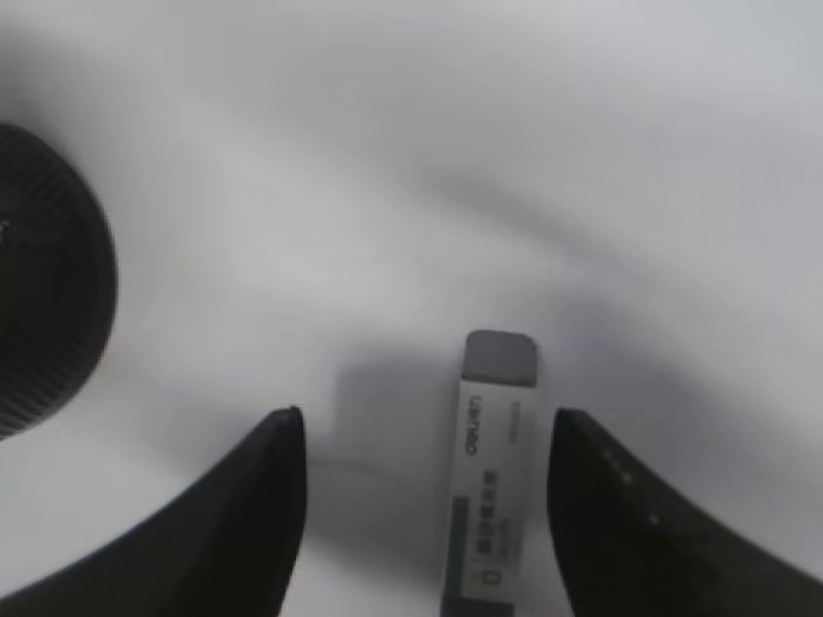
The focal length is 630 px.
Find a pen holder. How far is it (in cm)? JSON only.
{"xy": [44, 277], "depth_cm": 12.4}
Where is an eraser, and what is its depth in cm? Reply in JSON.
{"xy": [495, 476], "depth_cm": 13.0}
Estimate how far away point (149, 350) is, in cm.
14.3
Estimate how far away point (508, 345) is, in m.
0.14
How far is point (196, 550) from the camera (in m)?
0.07
